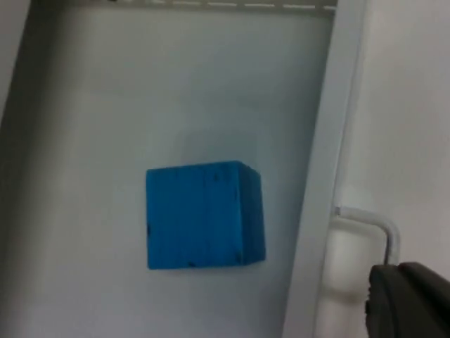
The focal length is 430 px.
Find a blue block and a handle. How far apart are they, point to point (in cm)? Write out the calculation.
Blue block: pixel (204, 215), depth ~ 21.6 cm
Handle: pixel (365, 215), depth ~ 23.8 cm
Offset across the image ~ 8.7 cm
Depth offset = 23.8 - 21.6 = 2.2 cm
Straight-line distance = sqrt(offset across the image**2 + depth offset**2) = sqrt(8.7**2 + 2.2**2) = 9.0 cm
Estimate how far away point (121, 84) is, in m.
0.312
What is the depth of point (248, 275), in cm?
26.1
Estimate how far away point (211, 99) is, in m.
0.292
